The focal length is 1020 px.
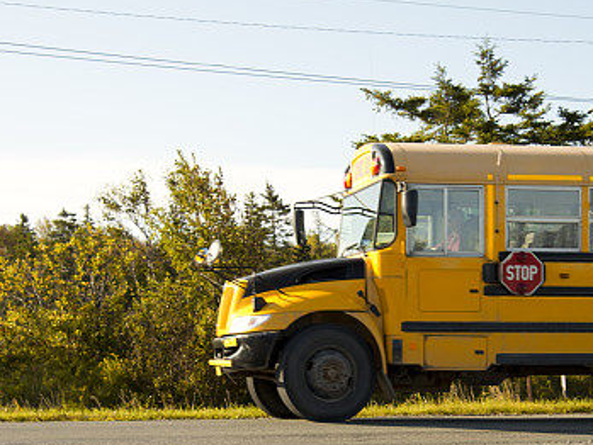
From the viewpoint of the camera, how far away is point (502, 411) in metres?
13.8

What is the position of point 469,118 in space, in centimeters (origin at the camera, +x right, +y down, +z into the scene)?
(617, -370, 3650)

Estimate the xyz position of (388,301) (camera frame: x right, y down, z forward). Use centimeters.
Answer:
(107, 92, 1185)

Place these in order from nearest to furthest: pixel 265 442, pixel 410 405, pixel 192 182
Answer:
pixel 265 442 < pixel 410 405 < pixel 192 182

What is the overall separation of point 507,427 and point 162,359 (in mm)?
8920

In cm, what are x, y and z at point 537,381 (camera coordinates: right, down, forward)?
(465, 305, 1929)

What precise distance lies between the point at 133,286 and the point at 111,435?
34.6ft

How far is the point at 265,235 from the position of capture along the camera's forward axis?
21.3 meters

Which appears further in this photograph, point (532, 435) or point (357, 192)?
point (357, 192)

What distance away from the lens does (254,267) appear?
2051cm

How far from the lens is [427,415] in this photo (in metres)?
13.5

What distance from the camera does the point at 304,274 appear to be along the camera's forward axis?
1187cm

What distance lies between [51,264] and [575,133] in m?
22.7

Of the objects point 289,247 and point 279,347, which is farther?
point 289,247

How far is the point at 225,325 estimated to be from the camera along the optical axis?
12582mm

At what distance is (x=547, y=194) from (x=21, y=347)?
1181 centimetres

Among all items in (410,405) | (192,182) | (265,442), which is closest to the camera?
(265,442)

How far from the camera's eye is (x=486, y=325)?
465 inches

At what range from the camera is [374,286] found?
12.0m

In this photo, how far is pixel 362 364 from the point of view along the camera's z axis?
1179 cm

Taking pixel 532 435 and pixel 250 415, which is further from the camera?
pixel 250 415

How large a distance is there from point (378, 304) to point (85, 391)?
340 inches

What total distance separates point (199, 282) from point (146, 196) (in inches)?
305
